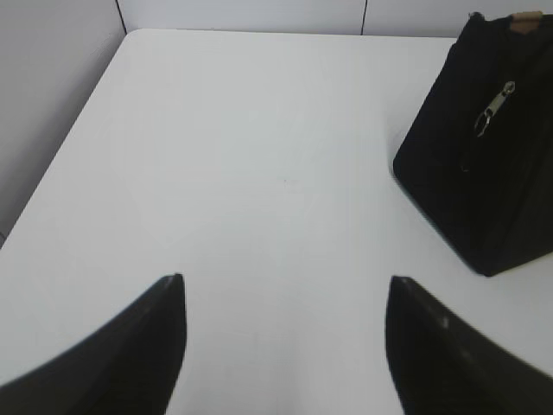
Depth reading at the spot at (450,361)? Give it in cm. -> 8.0
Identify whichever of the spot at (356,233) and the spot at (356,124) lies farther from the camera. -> spot at (356,124)
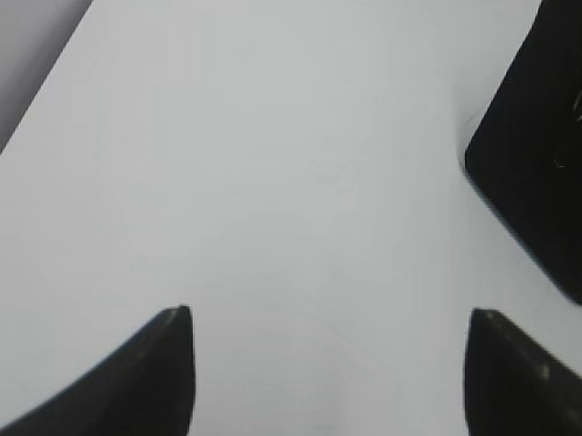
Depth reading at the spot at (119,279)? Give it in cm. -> 36.5
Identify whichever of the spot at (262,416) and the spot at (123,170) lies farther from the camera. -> spot at (123,170)
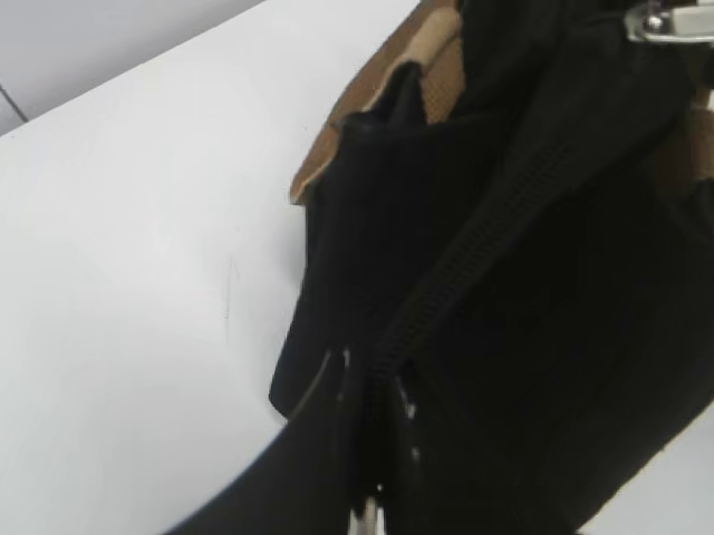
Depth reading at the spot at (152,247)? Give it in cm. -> 31.0
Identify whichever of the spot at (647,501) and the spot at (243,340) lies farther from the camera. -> spot at (243,340)
